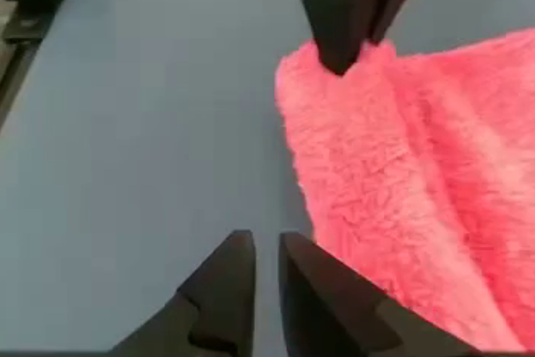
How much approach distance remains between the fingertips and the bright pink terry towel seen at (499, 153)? 69 millimetres
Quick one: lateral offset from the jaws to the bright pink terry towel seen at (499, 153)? 90 millimetres right
